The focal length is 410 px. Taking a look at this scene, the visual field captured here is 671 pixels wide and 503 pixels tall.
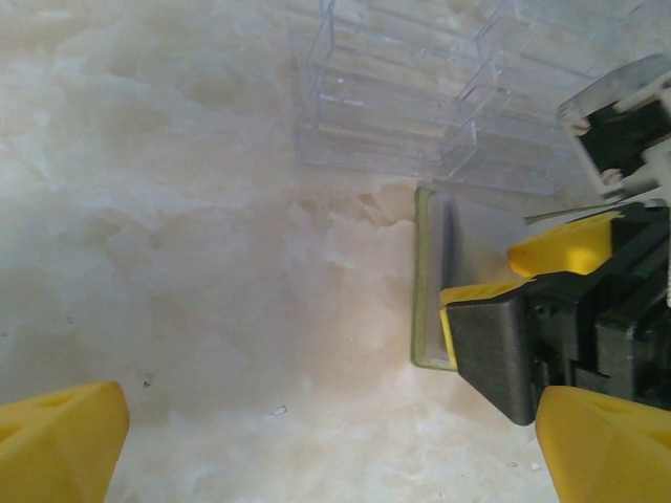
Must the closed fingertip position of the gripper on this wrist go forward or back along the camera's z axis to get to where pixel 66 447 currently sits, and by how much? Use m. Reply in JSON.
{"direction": "back", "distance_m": 0.019}

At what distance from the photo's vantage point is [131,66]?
19.9cm

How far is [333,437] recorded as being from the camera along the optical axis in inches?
7.46

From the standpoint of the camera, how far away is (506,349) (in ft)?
0.51

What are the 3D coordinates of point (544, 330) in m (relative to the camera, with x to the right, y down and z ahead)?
(0.079, 0.028, 0.150)

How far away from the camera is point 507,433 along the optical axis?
22.8 centimetres

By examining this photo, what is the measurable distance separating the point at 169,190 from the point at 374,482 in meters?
0.17

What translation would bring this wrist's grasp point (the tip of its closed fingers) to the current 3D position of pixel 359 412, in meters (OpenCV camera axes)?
(0.014, 0.041, 0.104)

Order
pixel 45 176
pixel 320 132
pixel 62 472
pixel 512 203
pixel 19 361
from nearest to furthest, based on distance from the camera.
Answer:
pixel 62 472, pixel 19 361, pixel 45 176, pixel 320 132, pixel 512 203

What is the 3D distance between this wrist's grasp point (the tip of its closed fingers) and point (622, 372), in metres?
0.10

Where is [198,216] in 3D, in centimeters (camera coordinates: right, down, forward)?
(-6.1, -1.8, 19.3)

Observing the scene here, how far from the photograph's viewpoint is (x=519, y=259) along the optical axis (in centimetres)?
24.1

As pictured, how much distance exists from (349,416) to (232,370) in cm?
6.0

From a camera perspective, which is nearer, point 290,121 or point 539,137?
point 290,121

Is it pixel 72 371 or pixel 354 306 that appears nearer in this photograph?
pixel 72 371

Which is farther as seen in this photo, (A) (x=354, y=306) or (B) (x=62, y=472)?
(A) (x=354, y=306)

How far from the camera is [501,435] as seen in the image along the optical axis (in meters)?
0.23

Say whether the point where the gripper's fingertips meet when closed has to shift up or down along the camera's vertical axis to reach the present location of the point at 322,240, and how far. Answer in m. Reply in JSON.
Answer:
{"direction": "up", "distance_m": 0.042}

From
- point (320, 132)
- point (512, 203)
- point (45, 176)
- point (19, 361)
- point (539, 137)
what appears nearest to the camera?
point (19, 361)

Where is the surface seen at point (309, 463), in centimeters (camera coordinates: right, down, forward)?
(-0.8, 9.3, 18.2)

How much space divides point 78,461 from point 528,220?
11.23 inches

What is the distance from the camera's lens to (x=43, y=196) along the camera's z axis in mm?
169

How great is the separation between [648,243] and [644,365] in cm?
5.2

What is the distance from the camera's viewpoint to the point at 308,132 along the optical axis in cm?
23.1

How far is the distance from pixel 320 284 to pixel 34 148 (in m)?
0.14

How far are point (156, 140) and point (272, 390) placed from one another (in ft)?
0.42

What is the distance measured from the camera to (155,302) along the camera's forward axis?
175 mm
